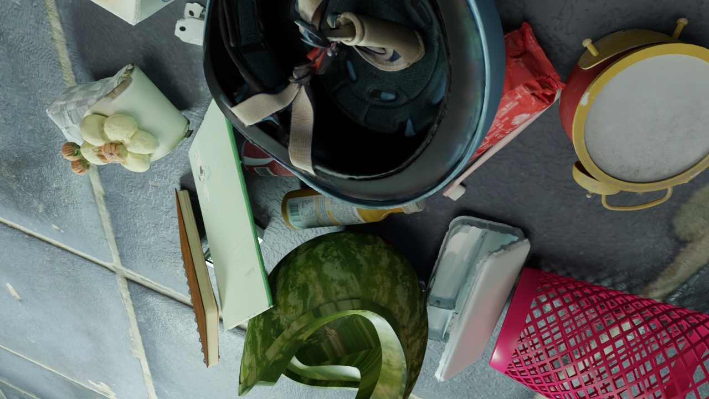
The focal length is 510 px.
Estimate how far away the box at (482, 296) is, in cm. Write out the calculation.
Edge pixels: (503, 223), (438, 380)
Real size ≈ 20.4 cm
Size in pixels = √((503 - 438)² + (380 - 223)²) = 170 px
Depth = focal length × real size / size in pixels = 510 × 20.4 / 170 = 61.2 cm
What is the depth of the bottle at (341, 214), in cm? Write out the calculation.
Edge pixels: (281, 209), (423, 209)
Real size ≈ 17.5 cm
Size in pixels = 423 - 281 = 142 px
Depth = focal length × real size / size in pixels = 510 × 17.5 / 142 = 62.9 cm
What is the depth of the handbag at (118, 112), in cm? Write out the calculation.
Edge pixels: (62, 155), (178, 109)
Real size ≈ 15.8 cm
Size in pixels = √((178 - 62)² + (155 - 109)²) = 125 px
Depth = focal length × real size / size in pixels = 510 × 15.8 / 125 = 64.5 cm
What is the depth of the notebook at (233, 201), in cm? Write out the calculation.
Edge pixels: (208, 106), (252, 318)
Real size ≈ 25.7 cm
Size in pixels = √((252 - 208)² + (318 - 106)²) = 217 px
Depth = focal length × real size / size in pixels = 510 × 25.7 / 217 = 60.4 cm
